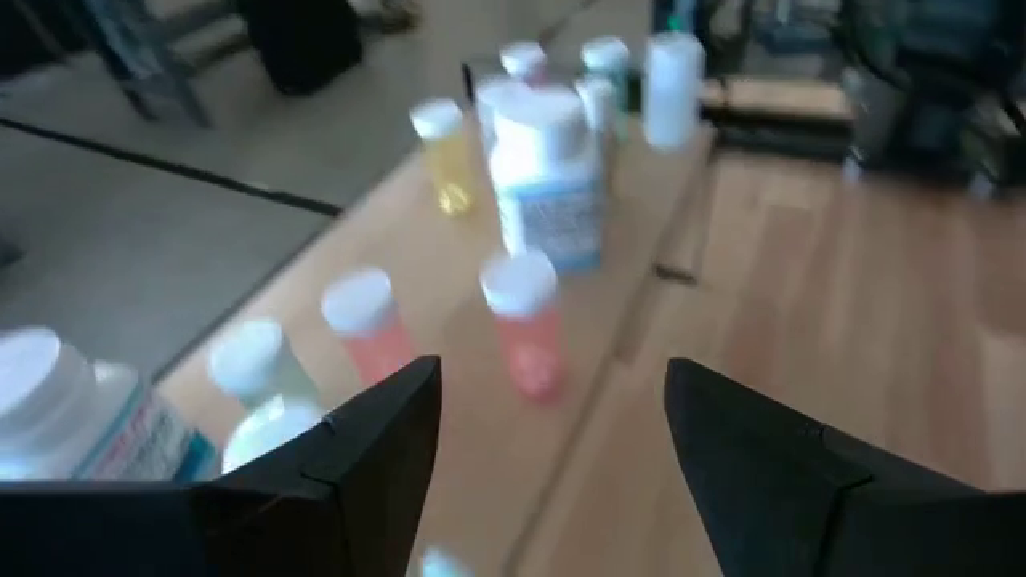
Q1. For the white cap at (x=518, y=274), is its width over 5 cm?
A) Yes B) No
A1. B

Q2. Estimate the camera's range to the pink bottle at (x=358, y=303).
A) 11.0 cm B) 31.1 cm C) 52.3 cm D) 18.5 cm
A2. D

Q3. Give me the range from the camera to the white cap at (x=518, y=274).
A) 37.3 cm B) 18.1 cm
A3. B

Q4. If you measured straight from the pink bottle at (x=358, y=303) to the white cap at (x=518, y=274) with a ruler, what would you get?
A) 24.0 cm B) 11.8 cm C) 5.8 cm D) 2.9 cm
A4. C

